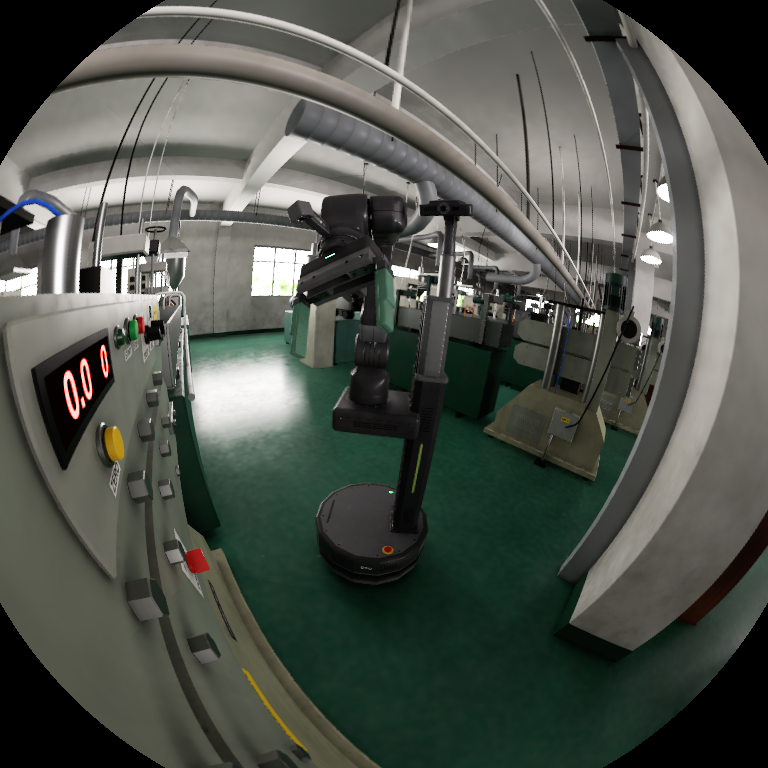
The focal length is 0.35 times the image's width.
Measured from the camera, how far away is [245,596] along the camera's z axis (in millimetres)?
828

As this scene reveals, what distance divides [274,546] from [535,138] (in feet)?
17.048

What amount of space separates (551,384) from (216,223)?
8.576m

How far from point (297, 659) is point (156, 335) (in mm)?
1192

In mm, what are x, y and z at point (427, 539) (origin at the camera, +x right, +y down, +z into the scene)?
(249, 891, 1335)

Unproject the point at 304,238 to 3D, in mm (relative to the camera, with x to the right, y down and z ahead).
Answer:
(-2617, -4789, 7606)

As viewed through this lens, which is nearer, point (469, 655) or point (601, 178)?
point (469, 655)

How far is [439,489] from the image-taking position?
70.22 inches

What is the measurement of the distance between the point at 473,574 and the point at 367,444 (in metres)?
1.438

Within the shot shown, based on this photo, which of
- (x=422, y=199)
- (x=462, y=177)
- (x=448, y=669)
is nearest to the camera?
(x=448, y=669)

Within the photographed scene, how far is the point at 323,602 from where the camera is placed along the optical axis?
35.31 inches

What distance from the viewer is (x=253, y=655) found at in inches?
16.45

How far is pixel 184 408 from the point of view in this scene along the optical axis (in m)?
0.876

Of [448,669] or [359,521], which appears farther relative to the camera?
[359,521]

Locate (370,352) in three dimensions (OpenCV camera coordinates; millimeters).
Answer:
(-45, -105, 880)

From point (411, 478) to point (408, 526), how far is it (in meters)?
0.292

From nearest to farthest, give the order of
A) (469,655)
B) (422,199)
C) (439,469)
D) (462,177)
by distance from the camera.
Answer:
(469,655) → (462,177) → (439,469) → (422,199)

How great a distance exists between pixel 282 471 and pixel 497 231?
155.64 inches

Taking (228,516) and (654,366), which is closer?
(228,516)

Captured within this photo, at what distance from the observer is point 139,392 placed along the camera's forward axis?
25.3 centimetres

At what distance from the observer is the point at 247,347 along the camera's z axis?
5.615 m

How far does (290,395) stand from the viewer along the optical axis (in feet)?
10.460

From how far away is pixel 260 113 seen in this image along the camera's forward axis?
2.030 metres
